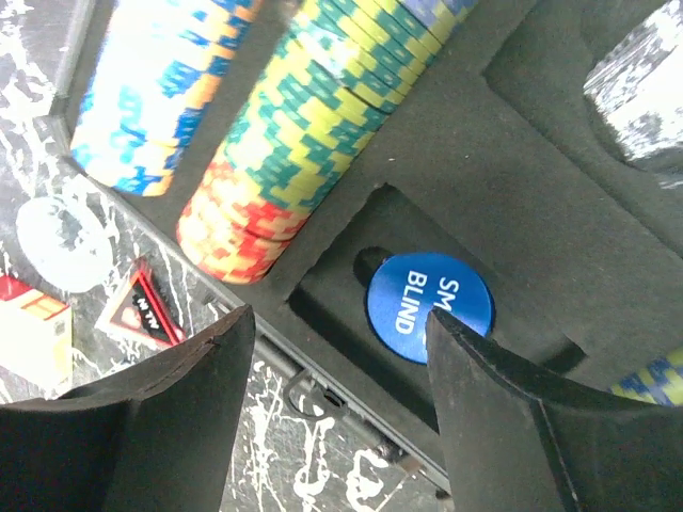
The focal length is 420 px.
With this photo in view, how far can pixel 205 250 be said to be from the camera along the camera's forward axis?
148 mm

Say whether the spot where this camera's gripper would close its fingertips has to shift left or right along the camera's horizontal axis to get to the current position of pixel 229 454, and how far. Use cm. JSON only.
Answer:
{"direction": "left", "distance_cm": 3.1}

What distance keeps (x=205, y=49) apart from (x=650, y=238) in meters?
0.143

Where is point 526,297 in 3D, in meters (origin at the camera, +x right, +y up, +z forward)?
(0.060, -0.012, 0.137)

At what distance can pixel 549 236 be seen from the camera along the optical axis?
0.127 m

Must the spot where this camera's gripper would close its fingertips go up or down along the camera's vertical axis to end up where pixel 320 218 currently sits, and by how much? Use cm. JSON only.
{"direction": "up", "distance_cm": 3.5}

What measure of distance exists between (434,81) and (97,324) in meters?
0.278

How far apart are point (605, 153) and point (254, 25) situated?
0.113 meters

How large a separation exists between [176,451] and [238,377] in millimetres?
48

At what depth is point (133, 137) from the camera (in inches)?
5.58

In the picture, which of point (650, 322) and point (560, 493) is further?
point (650, 322)

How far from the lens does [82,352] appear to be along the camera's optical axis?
1.013ft

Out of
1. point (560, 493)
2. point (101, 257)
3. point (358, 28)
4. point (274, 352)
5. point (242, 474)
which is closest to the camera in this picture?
point (560, 493)

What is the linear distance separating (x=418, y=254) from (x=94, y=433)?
0.398 ft

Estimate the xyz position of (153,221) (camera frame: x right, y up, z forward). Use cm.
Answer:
(-7.8, 1.6, 17.2)

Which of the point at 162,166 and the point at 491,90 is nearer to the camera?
the point at 491,90

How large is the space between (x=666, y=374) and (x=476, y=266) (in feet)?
0.216

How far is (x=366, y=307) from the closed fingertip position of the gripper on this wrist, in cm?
2.7

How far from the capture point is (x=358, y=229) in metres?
0.158

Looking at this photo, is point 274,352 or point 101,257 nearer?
point 274,352

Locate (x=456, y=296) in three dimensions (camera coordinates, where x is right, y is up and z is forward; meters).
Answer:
(0.043, -0.013, 0.158)

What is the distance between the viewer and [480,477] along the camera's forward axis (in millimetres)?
90

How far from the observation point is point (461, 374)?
10.4 centimetres

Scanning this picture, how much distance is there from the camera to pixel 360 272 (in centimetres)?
16.8

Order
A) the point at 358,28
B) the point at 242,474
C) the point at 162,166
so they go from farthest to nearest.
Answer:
the point at 242,474, the point at 162,166, the point at 358,28

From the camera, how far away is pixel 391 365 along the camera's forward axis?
17.7 cm

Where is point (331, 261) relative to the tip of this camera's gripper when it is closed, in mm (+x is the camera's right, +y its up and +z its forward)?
(-3, 19, 18)
